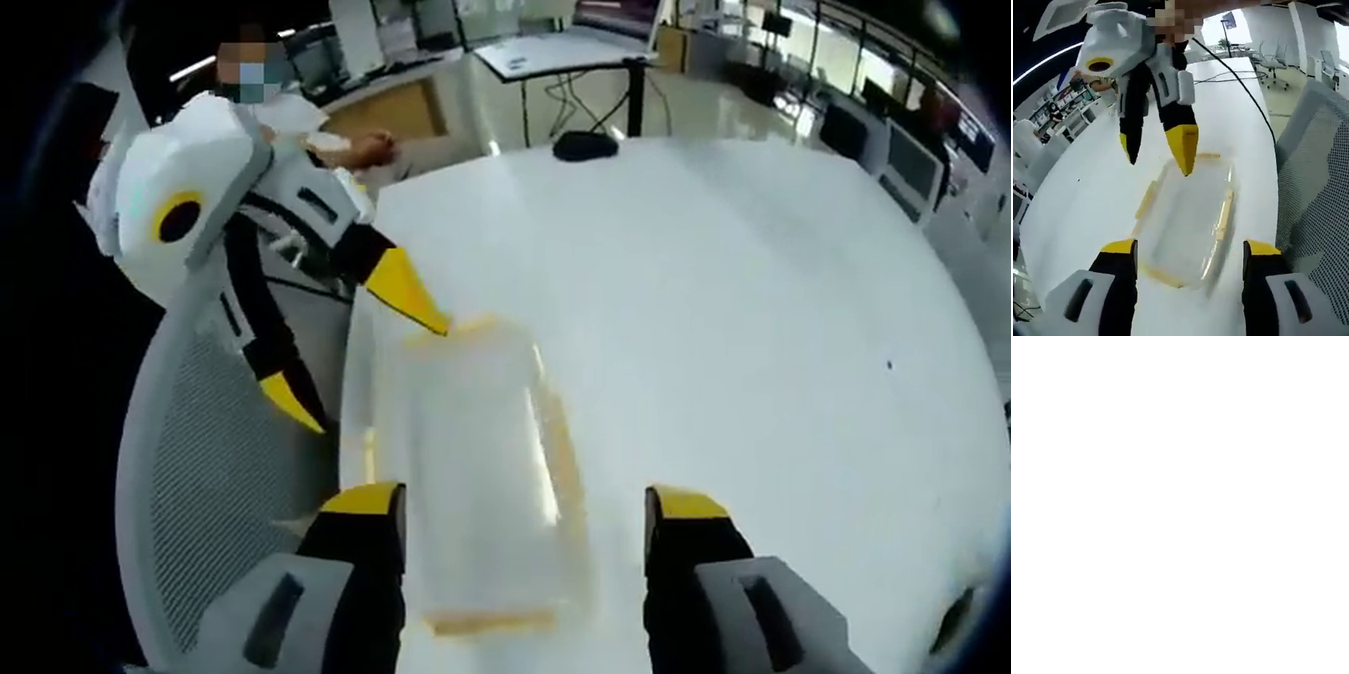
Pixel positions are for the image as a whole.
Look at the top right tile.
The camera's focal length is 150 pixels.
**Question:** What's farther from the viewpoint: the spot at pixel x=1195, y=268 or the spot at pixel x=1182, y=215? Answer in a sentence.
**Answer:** From the camera's viewpoint, the farther of the spot at pixel x=1195, y=268 and the spot at pixel x=1182, y=215 is the spot at pixel x=1182, y=215.

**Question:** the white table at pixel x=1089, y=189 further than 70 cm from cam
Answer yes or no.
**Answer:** no

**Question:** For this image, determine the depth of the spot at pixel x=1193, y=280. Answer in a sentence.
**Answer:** The photo places the spot at pixel x=1193, y=280 at a depth of 16.4 cm.

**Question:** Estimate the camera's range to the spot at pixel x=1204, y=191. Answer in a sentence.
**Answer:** The camera sees the spot at pixel x=1204, y=191 at a depth of 26.3 cm.

